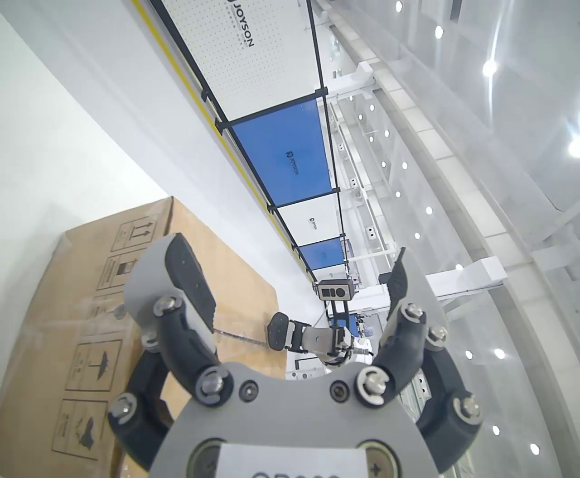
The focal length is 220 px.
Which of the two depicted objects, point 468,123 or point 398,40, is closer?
point 468,123

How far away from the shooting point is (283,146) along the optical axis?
2.54 meters

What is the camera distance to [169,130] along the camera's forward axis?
147.5cm

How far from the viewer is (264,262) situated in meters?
2.77

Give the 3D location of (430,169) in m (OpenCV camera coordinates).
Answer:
(3.733, -1.930, 5.896)

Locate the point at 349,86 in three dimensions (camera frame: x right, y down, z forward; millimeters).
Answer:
(1662, -4777, 6574)

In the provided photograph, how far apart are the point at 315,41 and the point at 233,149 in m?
1.31

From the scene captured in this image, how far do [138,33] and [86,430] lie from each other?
6.940 feet

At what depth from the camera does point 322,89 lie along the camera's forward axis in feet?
6.70

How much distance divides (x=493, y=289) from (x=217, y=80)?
6739mm

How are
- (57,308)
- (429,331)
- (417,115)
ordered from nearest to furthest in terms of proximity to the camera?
1. (429,331)
2. (57,308)
3. (417,115)

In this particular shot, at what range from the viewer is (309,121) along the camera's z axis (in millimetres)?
2309

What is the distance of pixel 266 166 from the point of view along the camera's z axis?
2761 millimetres

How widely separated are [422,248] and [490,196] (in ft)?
7.28

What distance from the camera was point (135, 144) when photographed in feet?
3.81

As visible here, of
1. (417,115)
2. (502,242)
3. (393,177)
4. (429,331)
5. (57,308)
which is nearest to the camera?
(429,331)

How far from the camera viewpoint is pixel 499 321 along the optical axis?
4.84 m

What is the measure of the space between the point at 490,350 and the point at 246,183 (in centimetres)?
684.9

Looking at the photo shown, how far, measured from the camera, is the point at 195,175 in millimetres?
1672

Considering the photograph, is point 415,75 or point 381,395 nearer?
point 381,395

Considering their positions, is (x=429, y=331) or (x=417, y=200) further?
(x=417, y=200)

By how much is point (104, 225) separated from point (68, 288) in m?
0.07

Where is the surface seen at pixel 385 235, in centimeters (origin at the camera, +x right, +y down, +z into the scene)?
(300.0, -12.8, 720.2)
